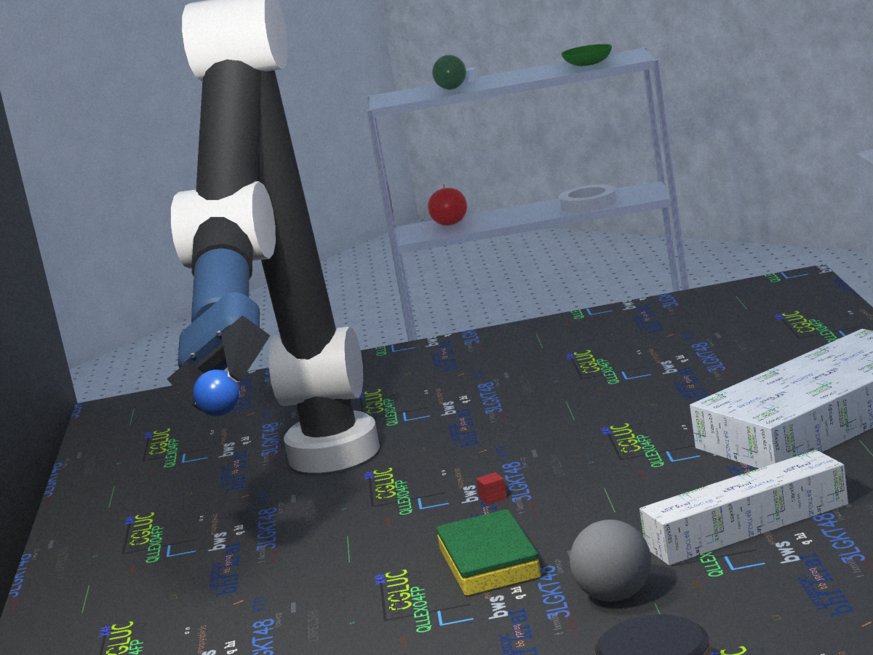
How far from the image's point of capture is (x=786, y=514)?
153.6cm

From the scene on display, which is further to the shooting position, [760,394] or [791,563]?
[760,394]

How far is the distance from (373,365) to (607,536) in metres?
0.75

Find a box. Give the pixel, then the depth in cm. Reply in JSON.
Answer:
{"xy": [743, 506], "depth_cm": 151.8}

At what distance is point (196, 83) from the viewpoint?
5254 millimetres

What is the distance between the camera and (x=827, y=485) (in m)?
1.54

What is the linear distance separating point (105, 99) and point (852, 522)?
150.55 inches

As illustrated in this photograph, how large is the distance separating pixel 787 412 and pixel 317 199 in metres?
4.08

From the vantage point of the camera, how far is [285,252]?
1.76 metres

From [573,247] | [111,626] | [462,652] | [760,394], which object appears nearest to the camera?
[462,652]

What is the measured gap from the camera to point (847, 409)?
66.26 inches

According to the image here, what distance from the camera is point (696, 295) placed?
7.170 feet

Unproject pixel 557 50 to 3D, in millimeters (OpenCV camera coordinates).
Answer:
(363, -830, 5319)

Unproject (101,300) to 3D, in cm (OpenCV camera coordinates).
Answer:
(-96.0, -7.6, 508.2)

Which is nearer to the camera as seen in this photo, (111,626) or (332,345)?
(111,626)

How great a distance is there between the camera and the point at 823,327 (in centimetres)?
199.9

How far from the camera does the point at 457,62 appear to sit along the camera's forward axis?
3.42 metres

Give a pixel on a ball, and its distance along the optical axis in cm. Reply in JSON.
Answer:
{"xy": [216, 393], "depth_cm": 149.5}

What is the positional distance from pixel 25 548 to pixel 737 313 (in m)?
0.86
